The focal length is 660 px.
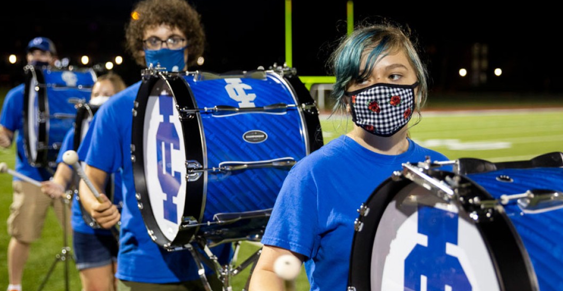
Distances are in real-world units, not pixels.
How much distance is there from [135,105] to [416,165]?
176 centimetres

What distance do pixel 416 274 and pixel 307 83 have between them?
23.9ft

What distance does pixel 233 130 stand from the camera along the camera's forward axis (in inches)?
101

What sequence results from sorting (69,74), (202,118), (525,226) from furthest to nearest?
(69,74) > (202,118) > (525,226)

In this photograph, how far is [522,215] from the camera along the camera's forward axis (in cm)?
128

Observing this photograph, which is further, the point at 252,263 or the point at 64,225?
the point at 64,225

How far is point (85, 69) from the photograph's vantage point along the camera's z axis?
591 centimetres

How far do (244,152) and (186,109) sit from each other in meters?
0.28

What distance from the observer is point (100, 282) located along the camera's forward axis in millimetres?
3842

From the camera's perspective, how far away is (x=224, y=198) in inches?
100

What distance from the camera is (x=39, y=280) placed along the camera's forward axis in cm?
570

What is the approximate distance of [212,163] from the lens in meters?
2.48

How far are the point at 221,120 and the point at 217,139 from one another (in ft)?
0.27

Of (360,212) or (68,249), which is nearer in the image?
(360,212)

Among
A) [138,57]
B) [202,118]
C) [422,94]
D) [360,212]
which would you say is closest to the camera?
[360,212]

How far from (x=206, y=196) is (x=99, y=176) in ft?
2.70

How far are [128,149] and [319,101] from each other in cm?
2071

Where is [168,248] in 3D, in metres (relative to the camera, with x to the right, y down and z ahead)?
(-0.45, 0.41, 2.63)

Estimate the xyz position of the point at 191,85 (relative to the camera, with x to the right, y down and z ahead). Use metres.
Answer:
(-0.36, -0.24, 2.66)

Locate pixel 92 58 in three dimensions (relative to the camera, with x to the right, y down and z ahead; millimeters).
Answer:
(-12158, -5552, 42364)

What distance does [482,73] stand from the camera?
44.7 metres

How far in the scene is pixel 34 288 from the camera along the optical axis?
548 cm

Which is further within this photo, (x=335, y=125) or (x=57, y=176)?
(x=57, y=176)
